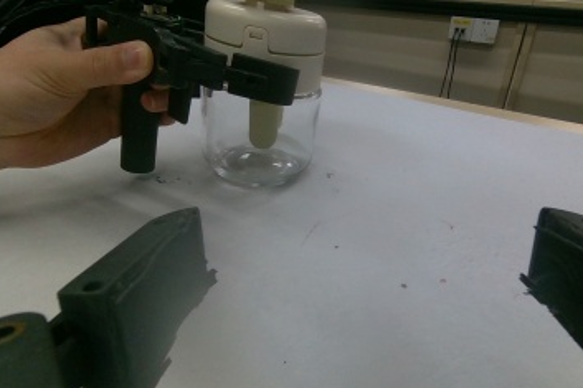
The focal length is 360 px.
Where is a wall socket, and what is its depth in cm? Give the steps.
Position in the image: (479, 28)
Edges: (452, 28), (496, 32)
Size in the image = √((496 − 452)² + (32 − 28)²) = 44 px
Actual size ≈ 15.9 cm
Distance from the camera = focal length × actual size ÷ size in the image = 360 × 15.9 ÷ 44 = 130.1 cm
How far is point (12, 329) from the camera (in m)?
0.05
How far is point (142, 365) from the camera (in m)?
0.06
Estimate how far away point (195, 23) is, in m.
0.26
